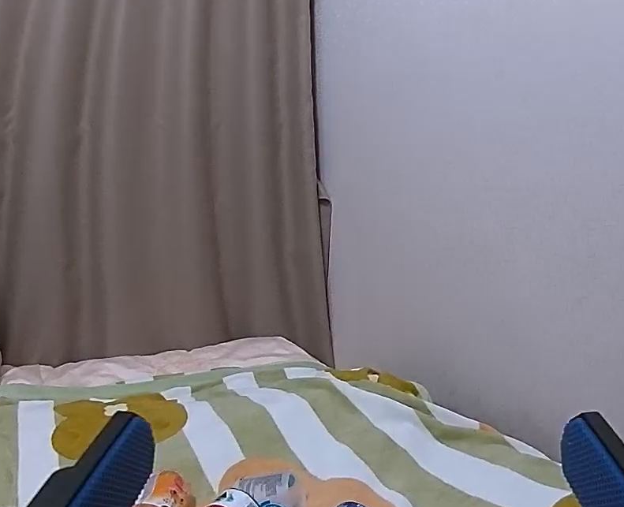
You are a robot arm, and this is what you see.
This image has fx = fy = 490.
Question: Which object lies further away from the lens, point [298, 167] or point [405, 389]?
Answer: Point [298, 167] sits farther back.

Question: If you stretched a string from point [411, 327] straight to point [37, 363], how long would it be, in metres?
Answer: Approximately 0.938 m.

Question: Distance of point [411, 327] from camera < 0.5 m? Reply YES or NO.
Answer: NO

